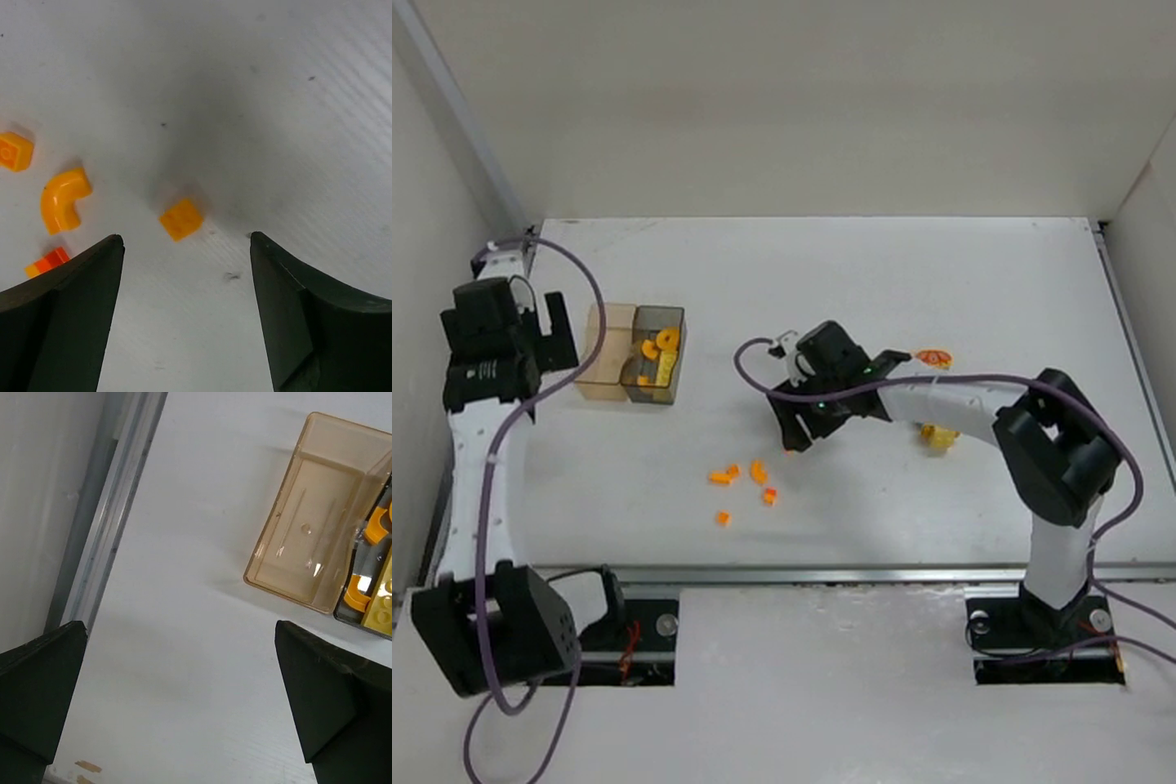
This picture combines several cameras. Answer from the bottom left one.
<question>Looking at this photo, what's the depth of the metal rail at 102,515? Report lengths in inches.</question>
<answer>15.7 inches</answer>
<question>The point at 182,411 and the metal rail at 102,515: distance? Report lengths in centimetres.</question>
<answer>15.3 centimetres</answer>
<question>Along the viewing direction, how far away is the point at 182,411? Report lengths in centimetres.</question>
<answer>36.0 centimetres</answer>
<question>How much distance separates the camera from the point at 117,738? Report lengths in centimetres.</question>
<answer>35.1 centimetres</answer>
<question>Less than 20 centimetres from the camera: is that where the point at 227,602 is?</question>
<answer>no</answer>
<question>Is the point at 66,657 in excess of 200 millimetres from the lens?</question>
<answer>no</answer>
